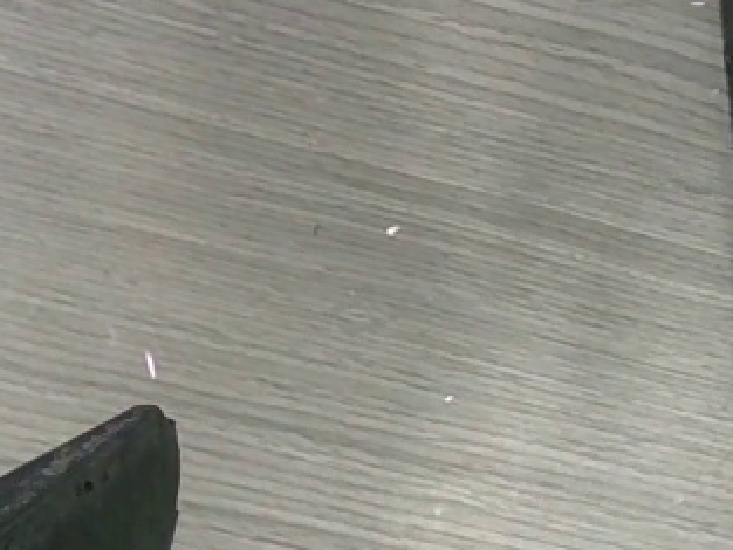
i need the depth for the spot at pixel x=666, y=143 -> ~9.8 inches
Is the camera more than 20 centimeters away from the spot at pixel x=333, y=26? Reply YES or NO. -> YES
